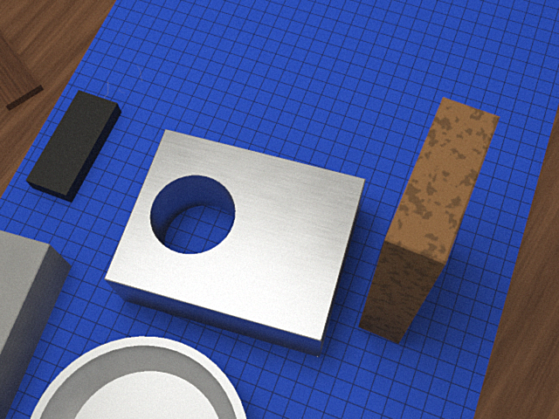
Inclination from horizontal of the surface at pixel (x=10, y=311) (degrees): 0
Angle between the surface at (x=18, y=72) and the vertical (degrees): 90
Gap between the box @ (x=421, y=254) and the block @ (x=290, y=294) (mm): 15
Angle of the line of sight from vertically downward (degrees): 23
